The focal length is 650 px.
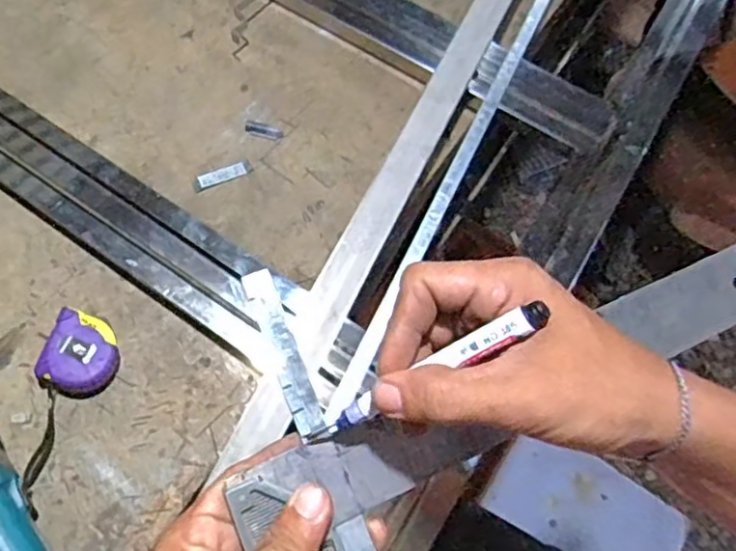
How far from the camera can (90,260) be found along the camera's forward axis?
2.155 ft

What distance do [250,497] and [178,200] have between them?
1.445 ft

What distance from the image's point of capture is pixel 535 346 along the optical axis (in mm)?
293

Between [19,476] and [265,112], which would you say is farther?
[265,112]

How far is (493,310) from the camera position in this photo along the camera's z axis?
0.30 meters

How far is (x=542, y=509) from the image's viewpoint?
1.41m

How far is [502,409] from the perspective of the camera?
28.2cm

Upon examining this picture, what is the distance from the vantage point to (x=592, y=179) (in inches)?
28.68

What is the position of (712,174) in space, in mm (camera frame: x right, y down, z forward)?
(560, -173, 1170)

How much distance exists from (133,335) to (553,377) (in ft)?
1.56

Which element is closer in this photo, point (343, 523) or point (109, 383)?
point (343, 523)

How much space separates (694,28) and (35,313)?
0.81 metres

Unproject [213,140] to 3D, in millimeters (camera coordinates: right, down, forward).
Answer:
(-178, -155, 723)

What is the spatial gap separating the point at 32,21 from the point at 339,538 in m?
0.71

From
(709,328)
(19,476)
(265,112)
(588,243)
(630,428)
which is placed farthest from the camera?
(265,112)

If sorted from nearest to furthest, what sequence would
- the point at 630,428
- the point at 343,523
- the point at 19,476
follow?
the point at 630,428 → the point at 343,523 → the point at 19,476

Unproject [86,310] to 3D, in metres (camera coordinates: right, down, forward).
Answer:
(-0.288, 0.036, 0.639)

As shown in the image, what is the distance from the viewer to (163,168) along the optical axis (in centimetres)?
70.1

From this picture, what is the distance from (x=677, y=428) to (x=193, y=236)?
1.554ft

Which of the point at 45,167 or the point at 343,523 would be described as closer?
the point at 343,523

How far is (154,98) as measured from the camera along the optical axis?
729mm

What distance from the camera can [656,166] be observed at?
1.26 meters

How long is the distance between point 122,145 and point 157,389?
279mm
